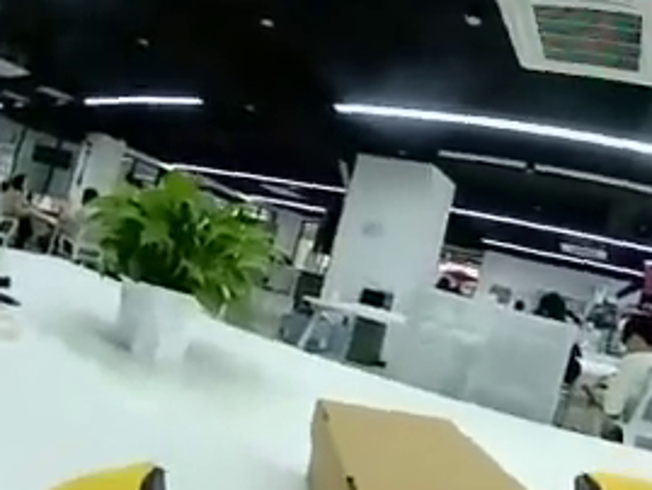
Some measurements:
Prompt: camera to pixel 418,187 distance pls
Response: It's 5603mm away.

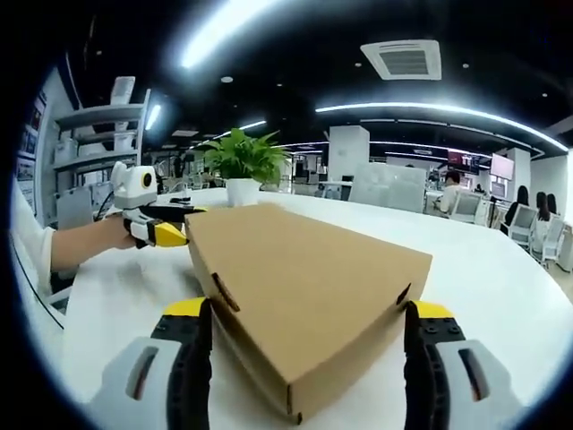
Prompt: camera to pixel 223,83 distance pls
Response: It's 2519mm away.

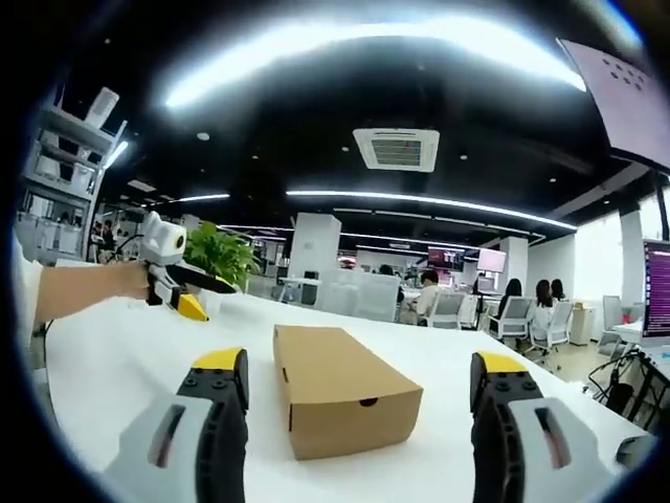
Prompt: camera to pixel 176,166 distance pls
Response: It's 3054mm away.

